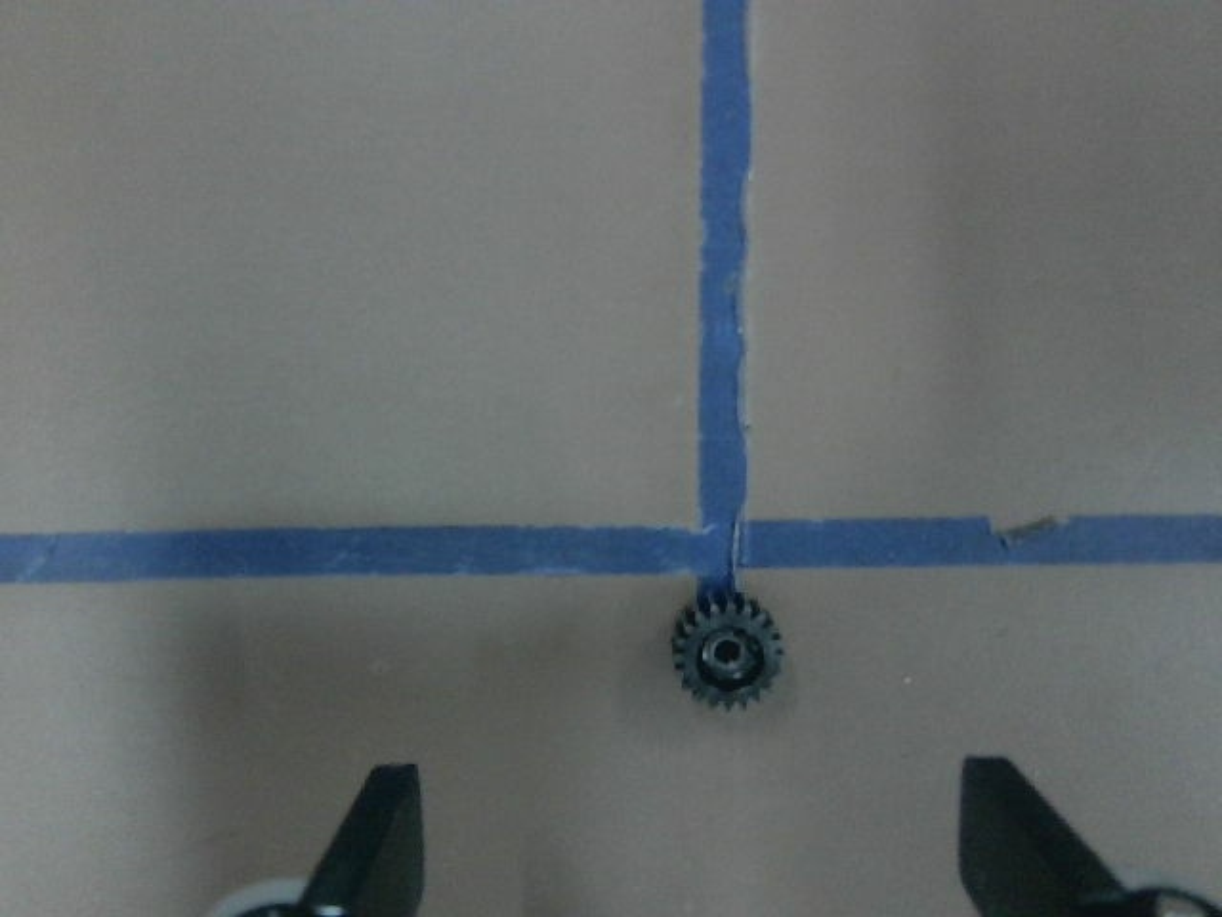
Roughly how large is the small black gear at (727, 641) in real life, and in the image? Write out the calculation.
True span ≈ 2.3 cm
Edges: (727, 595), (727, 707)
Span in pixels = 707 - 595 = 112 px
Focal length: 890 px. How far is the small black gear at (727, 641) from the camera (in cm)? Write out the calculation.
Distance from the camera = focal length × true span / span in pixels = 890 × 2.3 / 112 = 18.3 cm
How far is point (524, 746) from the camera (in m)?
0.185
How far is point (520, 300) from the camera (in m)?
0.179
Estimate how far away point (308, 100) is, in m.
0.176
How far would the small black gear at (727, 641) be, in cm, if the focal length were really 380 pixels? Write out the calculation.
Distance from the camera = focal length × true span / span in pixels = 380 × 2.3 / 112 = 7.8 cm
